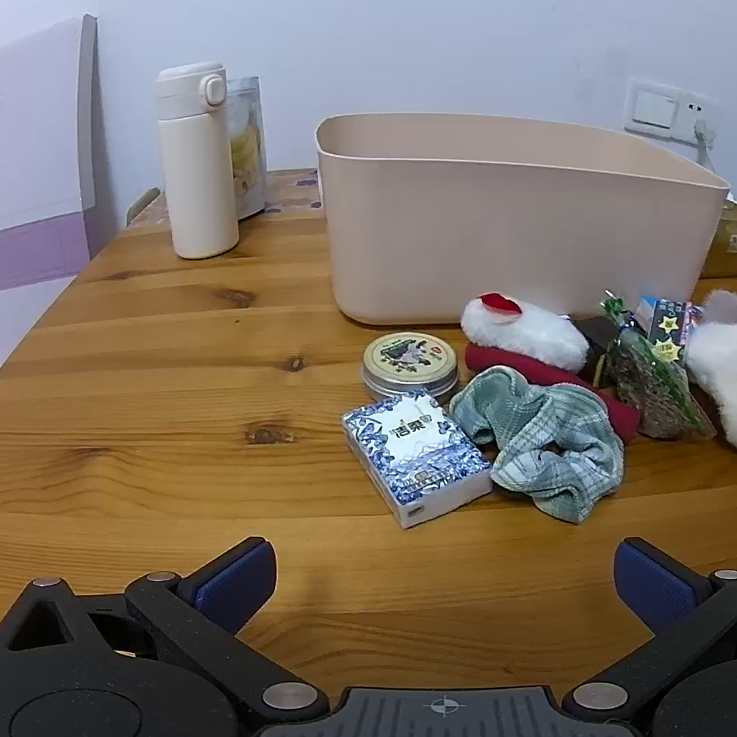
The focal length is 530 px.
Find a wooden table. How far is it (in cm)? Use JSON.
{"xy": [131, 407], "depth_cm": 27.3}
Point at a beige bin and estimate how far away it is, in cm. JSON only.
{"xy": [519, 223], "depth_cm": 29.6}
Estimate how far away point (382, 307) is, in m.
0.33
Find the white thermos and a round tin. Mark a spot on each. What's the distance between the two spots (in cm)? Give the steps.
White thermos: pixel (198, 160), depth: about 37.1 cm
Round tin: pixel (410, 364), depth: about 28.3 cm
Gap in the image plane: about 26.7 cm
Depth gap = 37.1 - 28.3 = 8.8 cm
Total distance = sqrt(gap in the image plane^2 + depth gap^2) = sqrt(26.7^2 + 8.8^2) = 28.1 cm
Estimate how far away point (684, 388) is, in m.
0.26
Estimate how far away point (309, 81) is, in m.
0.60
